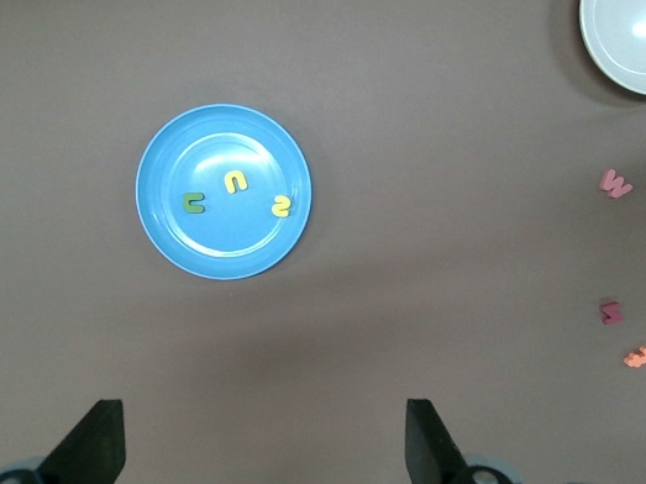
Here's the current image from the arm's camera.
Tell me the width of the blue plate in the real world. I need it in mm. No need to be exact. Number only. 197
